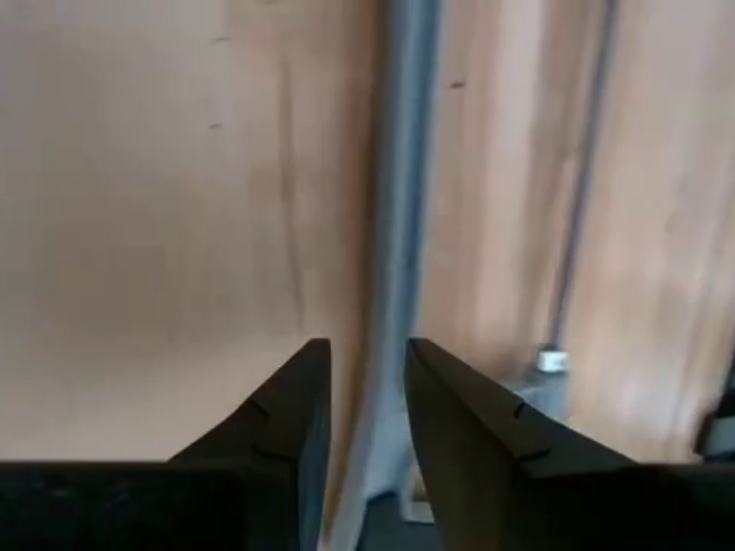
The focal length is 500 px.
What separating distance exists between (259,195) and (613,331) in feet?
0.539

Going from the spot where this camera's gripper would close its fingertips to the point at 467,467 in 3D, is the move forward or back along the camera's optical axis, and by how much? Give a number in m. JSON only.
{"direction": "back", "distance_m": 0.035}

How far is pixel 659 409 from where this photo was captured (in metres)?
0.259

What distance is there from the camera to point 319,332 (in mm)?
121

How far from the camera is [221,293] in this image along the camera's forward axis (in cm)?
10.3

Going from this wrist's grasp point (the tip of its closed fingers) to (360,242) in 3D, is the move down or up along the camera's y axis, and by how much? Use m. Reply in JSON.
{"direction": "up", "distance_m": 0.028}

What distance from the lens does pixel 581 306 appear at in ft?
0.615

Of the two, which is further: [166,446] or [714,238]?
[714,238]

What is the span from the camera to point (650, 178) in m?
0.189

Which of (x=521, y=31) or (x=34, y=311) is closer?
(x=34, y=311)

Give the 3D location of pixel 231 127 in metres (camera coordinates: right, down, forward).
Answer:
(-0.026, -0.029, 0.095)

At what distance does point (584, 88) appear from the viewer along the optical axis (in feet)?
0.499

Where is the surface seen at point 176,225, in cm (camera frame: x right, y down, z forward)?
(-3.7, -1.0, 9.4)

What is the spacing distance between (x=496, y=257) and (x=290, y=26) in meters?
0.089

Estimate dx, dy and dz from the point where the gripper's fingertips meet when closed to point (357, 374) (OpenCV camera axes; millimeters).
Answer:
(-4, 6, 22)

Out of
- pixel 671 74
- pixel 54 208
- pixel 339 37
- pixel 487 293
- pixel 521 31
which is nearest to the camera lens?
pixel 54 208

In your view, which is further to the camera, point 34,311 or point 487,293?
point 487,293

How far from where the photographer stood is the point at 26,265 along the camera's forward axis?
8.0cm

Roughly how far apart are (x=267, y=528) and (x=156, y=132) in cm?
7.1

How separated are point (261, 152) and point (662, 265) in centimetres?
18.5

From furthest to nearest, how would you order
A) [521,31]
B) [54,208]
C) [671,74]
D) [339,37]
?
[671,74] → [521,31] → [339,37] → [54,208]

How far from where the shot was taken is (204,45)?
0.088 meters

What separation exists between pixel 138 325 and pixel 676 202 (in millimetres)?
204

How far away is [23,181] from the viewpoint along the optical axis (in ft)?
0.252

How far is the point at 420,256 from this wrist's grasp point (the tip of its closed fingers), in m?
0.033

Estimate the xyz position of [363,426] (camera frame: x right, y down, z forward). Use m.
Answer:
(-0.001, 0.041, 0.134)

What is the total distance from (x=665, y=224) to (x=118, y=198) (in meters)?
0.201
